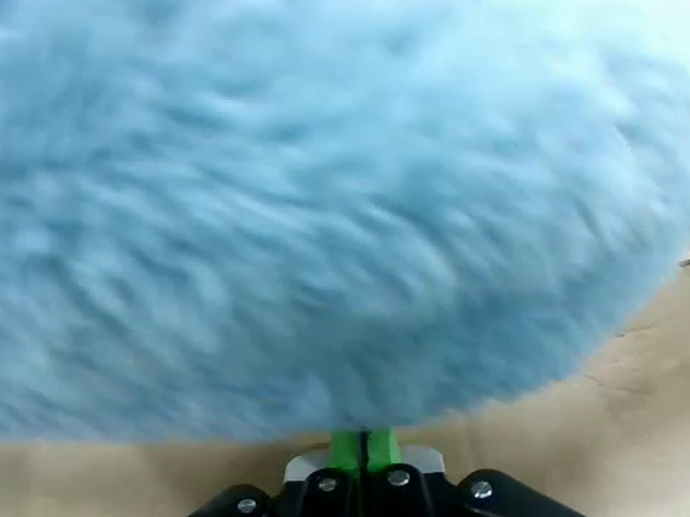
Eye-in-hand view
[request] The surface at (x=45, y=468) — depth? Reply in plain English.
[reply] The surface at (x=45, y=468) sits about 154 millimetres away.
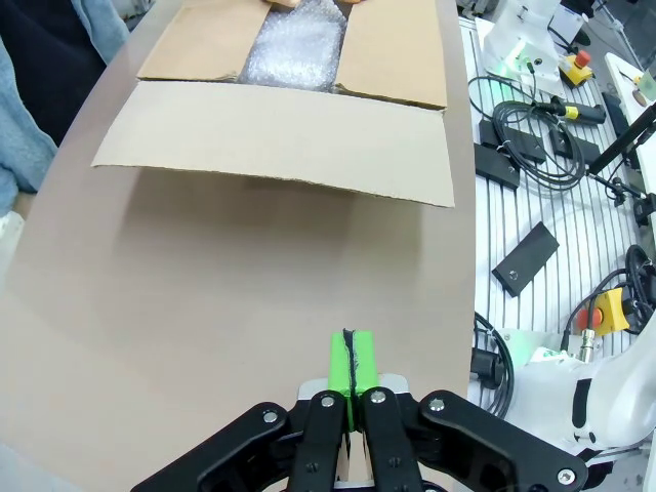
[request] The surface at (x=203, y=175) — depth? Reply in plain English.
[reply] The surface at (x=203, y=175) sits about 433 millimetres away.
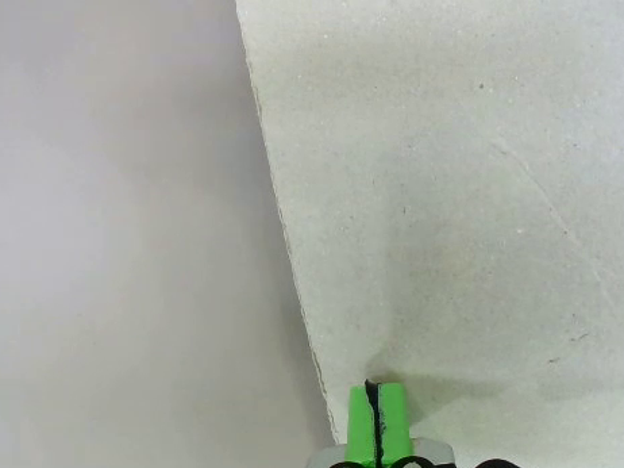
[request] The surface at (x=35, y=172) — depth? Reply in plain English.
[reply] The surface at (x=35, y=172) sits about 233 millimetres away.
